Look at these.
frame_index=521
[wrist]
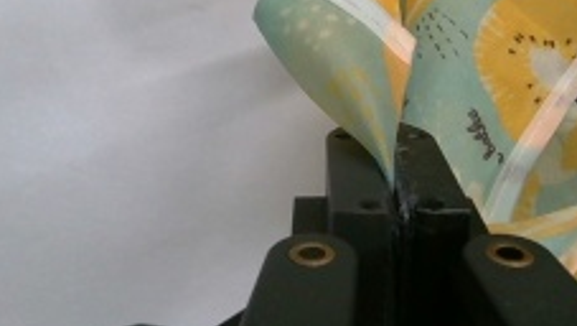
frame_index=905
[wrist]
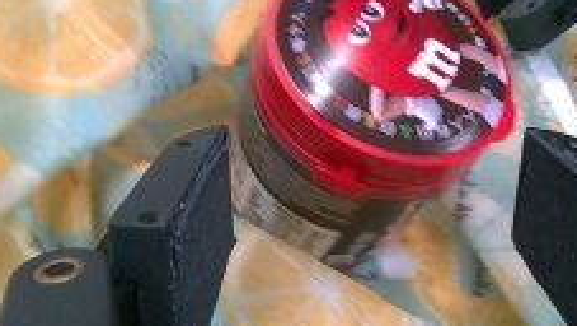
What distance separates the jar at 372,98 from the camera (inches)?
approximately 4.8 inches
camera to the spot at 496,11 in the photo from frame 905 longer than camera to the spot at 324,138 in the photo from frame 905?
yes
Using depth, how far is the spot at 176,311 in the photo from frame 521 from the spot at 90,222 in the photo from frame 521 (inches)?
approximately 1.4 inches
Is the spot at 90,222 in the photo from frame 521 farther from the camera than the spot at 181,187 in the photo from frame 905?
yes
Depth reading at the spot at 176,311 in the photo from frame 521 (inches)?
approximately 6.4 inches
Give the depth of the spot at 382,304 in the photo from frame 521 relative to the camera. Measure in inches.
approximately 3.3 inches
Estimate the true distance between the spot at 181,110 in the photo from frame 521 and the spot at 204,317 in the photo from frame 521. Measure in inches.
approximately 2.8 inches
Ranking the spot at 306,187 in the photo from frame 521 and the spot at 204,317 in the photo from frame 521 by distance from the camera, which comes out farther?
the spot at 306,187 in the photo from frame 521
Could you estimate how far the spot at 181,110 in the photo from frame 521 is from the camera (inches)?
approximately 7.7 inches
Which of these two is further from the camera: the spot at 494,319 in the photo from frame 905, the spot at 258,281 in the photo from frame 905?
the spot at 494,319 in the photo from frame 905
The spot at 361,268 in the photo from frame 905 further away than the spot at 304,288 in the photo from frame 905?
yes
